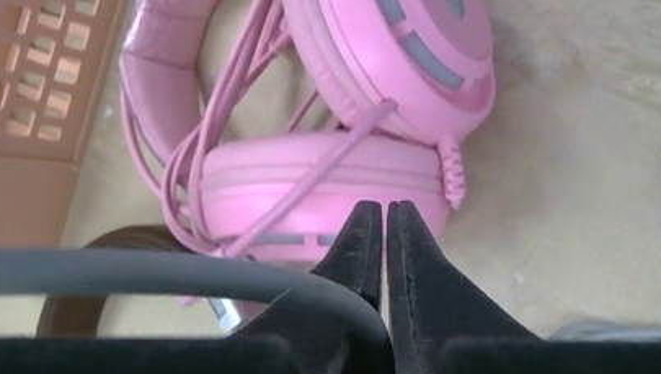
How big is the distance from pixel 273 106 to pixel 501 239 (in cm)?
14.2

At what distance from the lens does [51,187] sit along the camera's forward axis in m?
0.432

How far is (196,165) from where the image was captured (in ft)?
0.994

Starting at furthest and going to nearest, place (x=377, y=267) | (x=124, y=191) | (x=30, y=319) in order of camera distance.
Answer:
1. (x=30, y=319)
2. (x=124, y=191)
3. (x=377, y=267)

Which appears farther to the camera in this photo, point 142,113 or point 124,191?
point 124,191

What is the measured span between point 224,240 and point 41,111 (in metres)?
0.190

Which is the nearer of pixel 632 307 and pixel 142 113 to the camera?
pixel 632 307

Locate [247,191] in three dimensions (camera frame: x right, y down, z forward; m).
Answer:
(-0.030, 0.001, 0.265)

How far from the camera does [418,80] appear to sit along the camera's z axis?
0.250 m

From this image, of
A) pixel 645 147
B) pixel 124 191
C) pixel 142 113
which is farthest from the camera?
pixel 124 191

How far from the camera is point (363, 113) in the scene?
0.847 feet

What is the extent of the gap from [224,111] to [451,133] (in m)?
0.097

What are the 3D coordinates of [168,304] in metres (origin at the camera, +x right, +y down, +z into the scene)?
(-0.089, 0.065, 0.408)

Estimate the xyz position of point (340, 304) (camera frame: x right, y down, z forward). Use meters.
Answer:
(0.001, 0.015, 0.092)

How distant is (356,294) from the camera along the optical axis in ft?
0.312

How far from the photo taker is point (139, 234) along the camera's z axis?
0.372 m

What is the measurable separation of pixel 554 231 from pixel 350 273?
0.230 meters

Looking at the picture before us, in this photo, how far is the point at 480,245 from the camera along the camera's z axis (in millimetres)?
327

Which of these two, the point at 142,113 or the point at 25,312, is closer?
the point at 142,113

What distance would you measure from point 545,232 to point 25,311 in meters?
0.328

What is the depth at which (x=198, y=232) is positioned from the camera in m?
0.323

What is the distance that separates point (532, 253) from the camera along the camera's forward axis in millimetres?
315

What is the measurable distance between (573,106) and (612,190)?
1.60 inches
